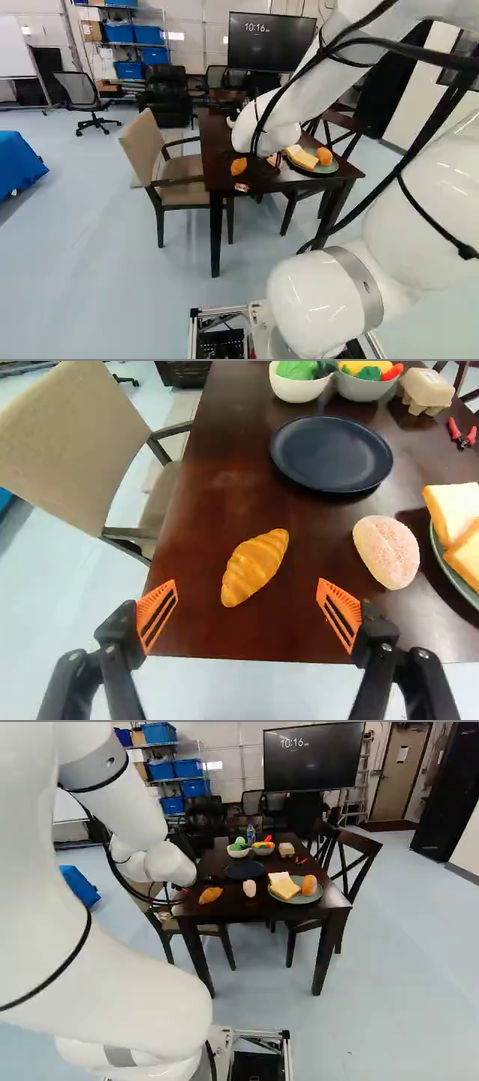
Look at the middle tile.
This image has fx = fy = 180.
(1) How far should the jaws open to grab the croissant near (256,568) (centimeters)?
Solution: 6.4 centimeters or so.
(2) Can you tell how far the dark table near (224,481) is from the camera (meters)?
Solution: About 0.371 meters.
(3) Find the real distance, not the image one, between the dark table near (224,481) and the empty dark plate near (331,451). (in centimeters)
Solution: Estimated: 25.2 centimeters.
